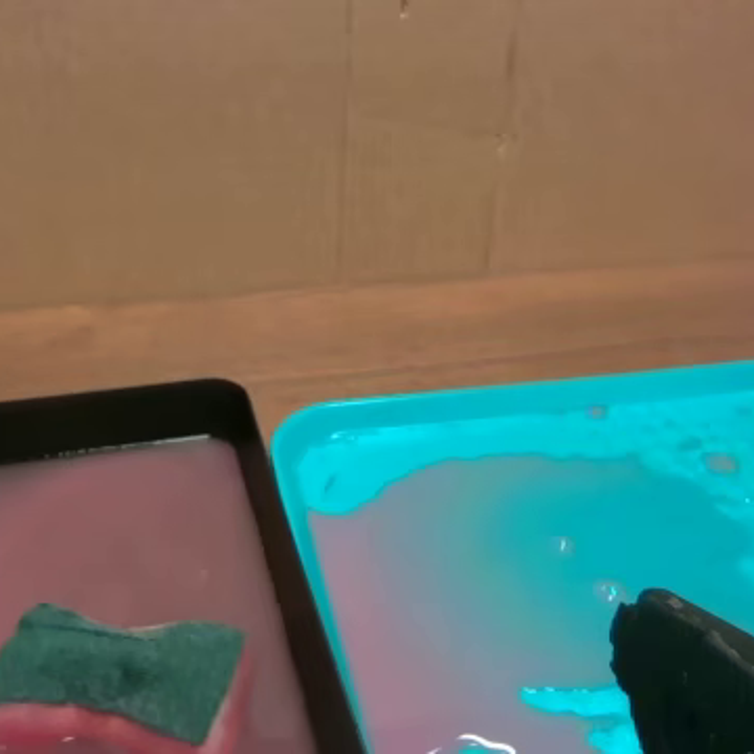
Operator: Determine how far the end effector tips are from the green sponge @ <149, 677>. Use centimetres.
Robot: Measured at the fingertips, my distance to the green sponge @ <149, 677> is 17.7cm.
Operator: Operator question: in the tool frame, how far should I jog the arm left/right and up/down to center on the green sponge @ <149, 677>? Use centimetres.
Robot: To line the gripper up with the green sponge @ <149, 677> in its own frame, it should move 5.2cm to the left and 13.4cm down.
